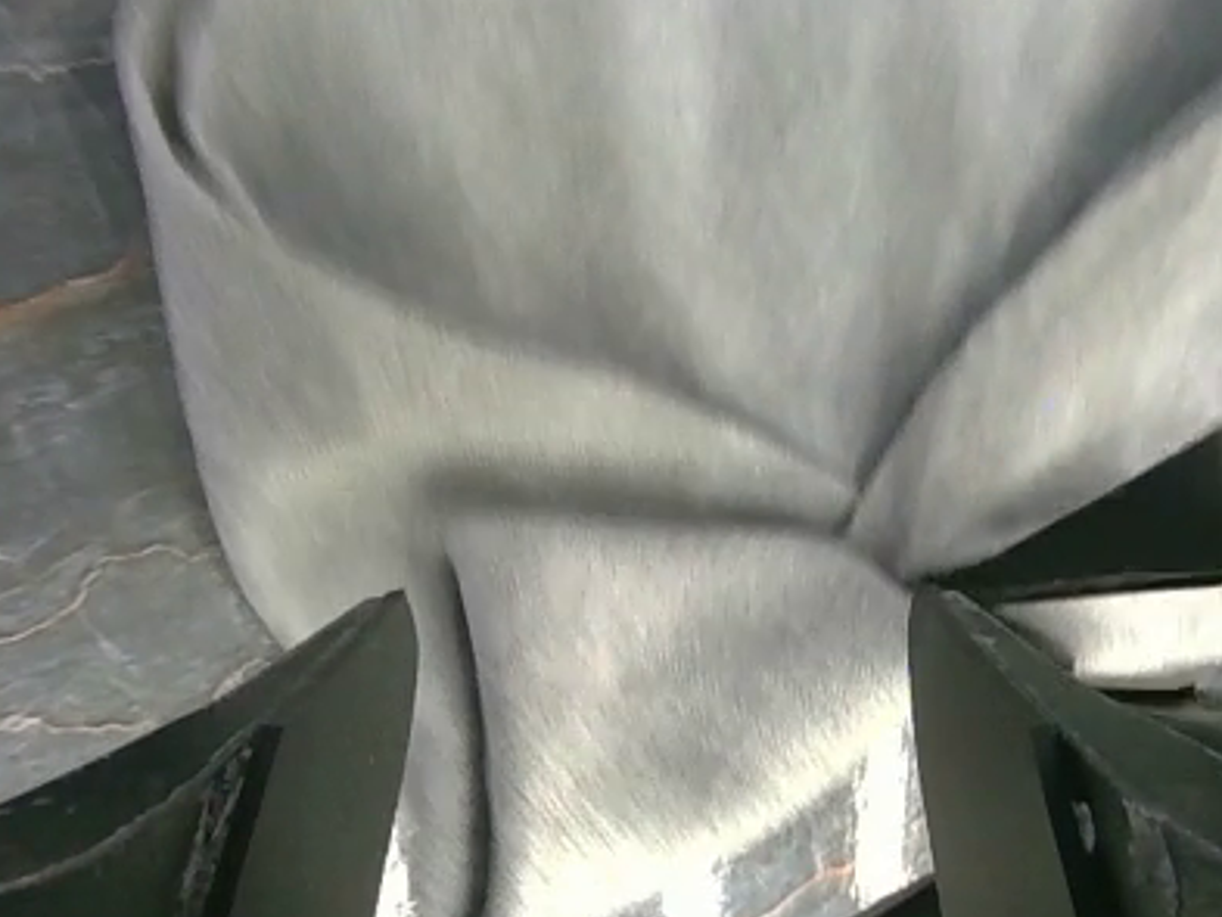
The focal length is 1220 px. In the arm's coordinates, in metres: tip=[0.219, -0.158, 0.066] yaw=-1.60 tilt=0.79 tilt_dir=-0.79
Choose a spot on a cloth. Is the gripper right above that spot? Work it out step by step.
Cloth: at (707, 147)
Where the gripper would land: (457, 491)
Error right in the image ≈ 0.049 m
Error up in the image ≈ 0.050 m
Image right, in the arm's axes = (cos(yaw), sin(yaw)) = (cos(-1.60), sin(-1.60)) = (-0.029, -1.000)
Image up, in the arm's axes = (-sin(yaw), cos(yaw)) = (1.000, -0.029)
Move = error right · image right + error up · image up = 0.049 · (-0.029, -1.000) + 0.050 · (1.000, -0.029) = (0.049, -0.050) m
New position = tip + move = (0.219, -0.158) + (0.049, -0.050) = (0.268, -0.208) m
Distance to move = √(0.049² + (-0.050)²) = 0.070 m
Lined up (within 0.02 m)? 0.070 ≥ 0.02, so no
